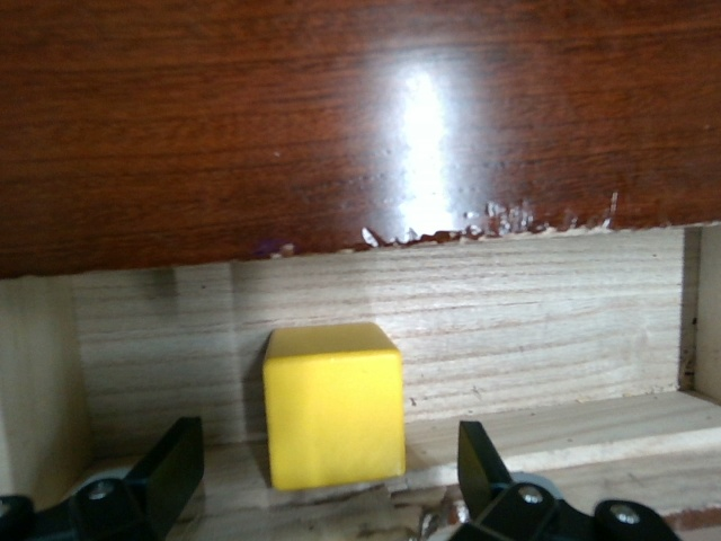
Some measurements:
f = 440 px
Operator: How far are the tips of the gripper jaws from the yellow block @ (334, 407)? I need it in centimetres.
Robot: ~1.8 cm
